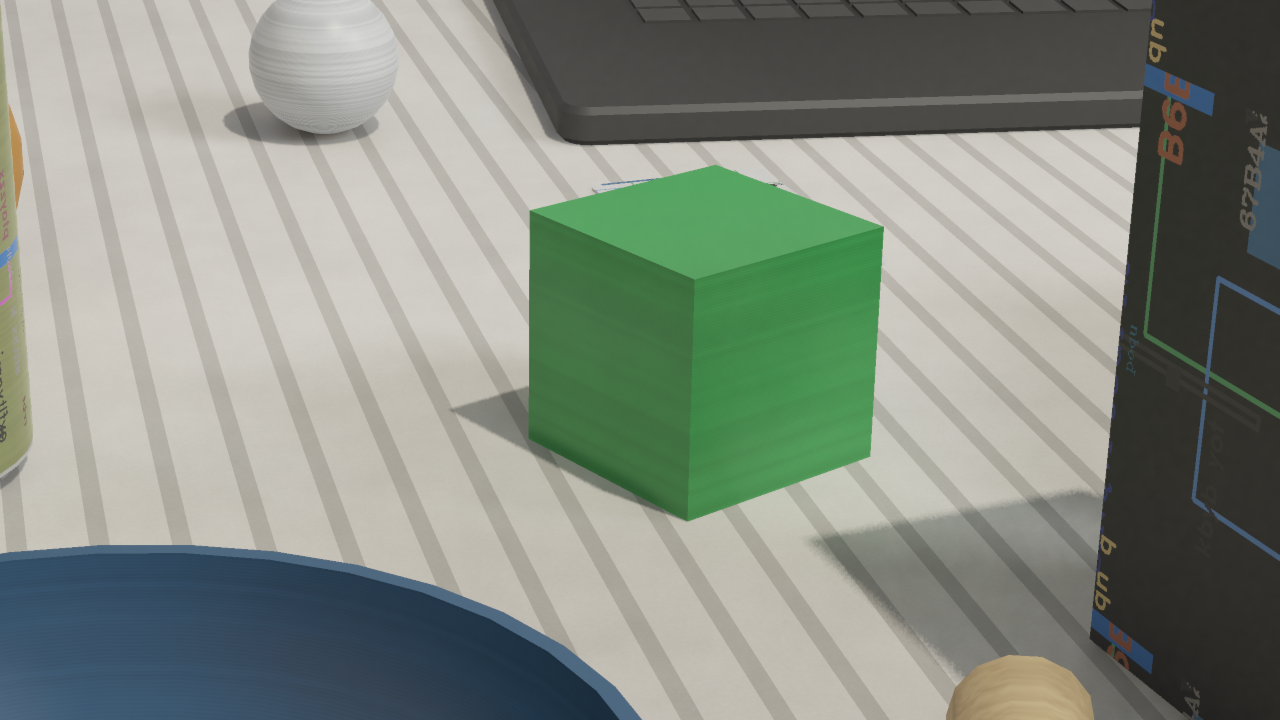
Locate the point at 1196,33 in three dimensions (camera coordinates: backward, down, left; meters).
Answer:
(-0.425, -0.055, -0.093)

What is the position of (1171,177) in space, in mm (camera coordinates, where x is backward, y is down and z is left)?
(-437, -31, -91)

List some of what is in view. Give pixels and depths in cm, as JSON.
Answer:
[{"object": "ball", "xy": [323, 62], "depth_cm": 74.6}]

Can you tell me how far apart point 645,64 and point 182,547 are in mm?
430

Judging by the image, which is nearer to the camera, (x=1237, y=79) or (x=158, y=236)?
(x=1237, y=79)

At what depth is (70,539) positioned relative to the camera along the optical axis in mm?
514

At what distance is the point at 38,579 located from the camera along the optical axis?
401mm

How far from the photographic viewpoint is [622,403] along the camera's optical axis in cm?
53.5

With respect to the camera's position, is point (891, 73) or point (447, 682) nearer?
point (447, 682)

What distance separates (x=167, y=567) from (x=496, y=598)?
0.337 feet

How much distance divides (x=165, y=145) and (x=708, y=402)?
29.5 centimetres

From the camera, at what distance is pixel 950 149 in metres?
0.77

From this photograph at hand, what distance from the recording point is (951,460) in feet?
1.83

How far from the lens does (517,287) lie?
0.65 m

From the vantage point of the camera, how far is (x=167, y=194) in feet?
2.35

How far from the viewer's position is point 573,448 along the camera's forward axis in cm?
55.2

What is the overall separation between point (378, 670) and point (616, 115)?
38.9cm

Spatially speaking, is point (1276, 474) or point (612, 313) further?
point (612, 313)
